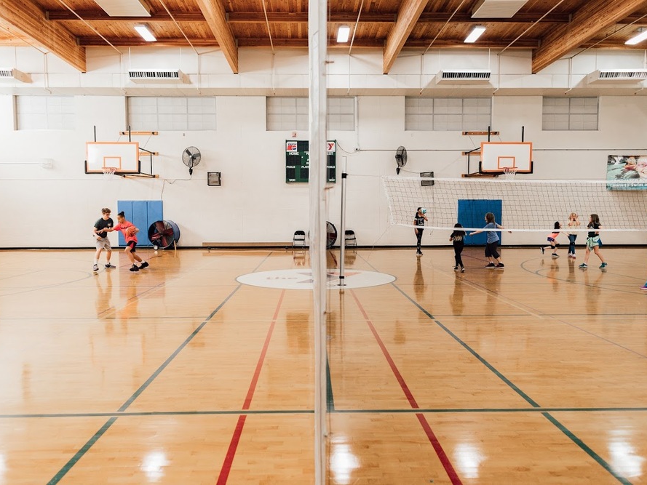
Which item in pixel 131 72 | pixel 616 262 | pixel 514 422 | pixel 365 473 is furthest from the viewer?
pixel 131 72

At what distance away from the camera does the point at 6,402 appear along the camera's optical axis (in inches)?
129

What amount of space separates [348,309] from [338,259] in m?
7.06

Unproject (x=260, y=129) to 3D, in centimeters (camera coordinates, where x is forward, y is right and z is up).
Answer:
(1658, -234, 417)

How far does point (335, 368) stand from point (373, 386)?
1.73ft

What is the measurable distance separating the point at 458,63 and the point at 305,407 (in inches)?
614

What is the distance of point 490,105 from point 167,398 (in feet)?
54.4

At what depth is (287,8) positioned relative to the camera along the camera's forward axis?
42.6 feet

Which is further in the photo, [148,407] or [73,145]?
[73,145]

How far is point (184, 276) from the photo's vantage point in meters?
9.72

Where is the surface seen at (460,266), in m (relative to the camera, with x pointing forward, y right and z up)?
(11.00, 3.34, -0.59)

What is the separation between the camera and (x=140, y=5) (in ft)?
39.0

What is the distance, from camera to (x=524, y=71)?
15922mm

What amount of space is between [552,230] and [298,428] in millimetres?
9236

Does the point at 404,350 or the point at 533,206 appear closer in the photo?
the point at 404,350

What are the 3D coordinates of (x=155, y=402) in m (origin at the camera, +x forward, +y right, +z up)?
(3.27, -1.23, -1.17)

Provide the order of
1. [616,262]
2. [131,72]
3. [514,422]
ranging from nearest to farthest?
[514,422] → [616,262] → [131,72]

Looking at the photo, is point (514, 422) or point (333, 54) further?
point (333, 54)

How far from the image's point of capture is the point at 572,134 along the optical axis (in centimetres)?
1682

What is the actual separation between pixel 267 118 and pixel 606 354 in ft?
47.3

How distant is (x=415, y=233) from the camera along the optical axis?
1587 centimetres

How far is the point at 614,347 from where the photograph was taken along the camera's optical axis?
4624 mm

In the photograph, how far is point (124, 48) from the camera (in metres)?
15.5
